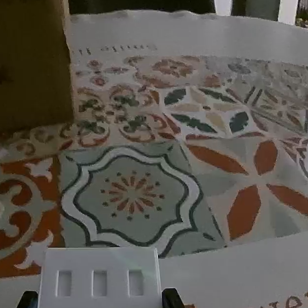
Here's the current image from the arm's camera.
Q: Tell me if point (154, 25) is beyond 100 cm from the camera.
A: Nope.
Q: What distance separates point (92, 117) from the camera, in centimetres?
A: 25.8
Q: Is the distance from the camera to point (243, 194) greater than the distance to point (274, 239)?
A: Yep.
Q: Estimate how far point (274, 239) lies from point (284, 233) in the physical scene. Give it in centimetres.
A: 1.0
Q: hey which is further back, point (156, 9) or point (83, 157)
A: point (156, 9)
